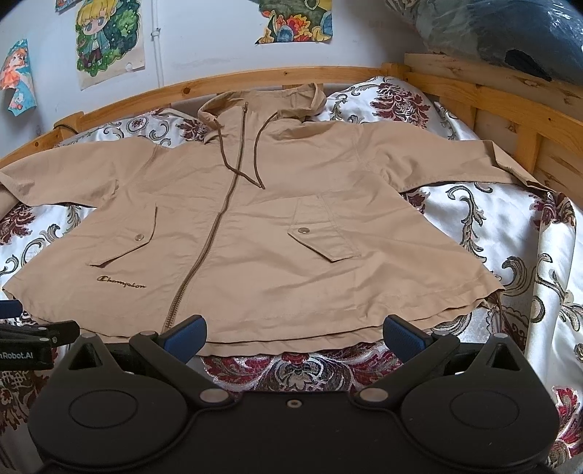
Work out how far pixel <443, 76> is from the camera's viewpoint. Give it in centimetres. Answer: approximately 52 cm
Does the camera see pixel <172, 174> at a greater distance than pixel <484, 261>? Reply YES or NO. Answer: YES
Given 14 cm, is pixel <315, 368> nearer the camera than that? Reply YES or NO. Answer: NO
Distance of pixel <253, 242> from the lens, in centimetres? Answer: approximately 34 cm
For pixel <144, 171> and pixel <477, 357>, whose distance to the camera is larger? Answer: pixel <144, 171>
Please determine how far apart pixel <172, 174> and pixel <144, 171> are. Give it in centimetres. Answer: approximately 8 cm
